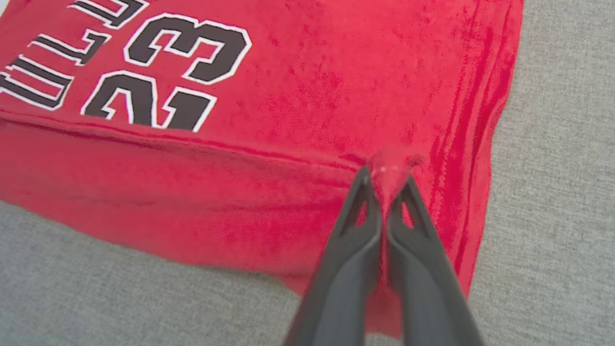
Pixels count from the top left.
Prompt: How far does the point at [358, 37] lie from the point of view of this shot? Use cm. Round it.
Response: 21 centimetres.

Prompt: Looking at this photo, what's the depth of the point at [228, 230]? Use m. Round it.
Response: I'd say 0.18 metres.

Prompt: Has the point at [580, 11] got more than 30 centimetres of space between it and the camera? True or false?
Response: False.

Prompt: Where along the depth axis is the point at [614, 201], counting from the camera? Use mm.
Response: 150 millimetres.

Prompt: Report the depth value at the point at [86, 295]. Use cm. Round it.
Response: The point at [86, 295] sits about 21 centimetres away.

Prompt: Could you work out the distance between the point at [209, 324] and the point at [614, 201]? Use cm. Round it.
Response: They're about 18 centimetres apart.

